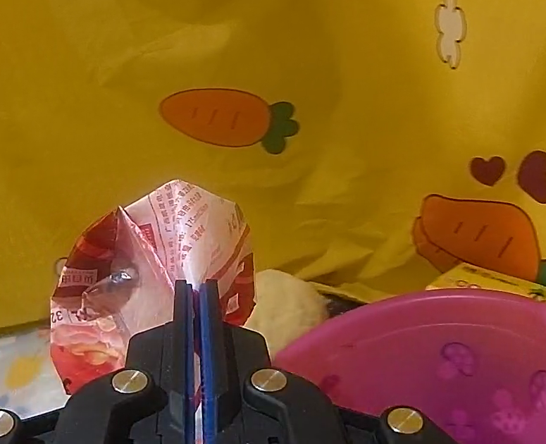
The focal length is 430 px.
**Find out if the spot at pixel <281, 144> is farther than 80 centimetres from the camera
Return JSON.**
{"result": false}

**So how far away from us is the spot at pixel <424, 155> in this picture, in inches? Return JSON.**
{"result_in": 17.6}

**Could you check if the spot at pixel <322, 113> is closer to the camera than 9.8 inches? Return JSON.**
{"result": false}

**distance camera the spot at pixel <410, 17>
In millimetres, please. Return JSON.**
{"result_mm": 395}

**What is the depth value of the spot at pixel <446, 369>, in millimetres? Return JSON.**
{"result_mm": 339}

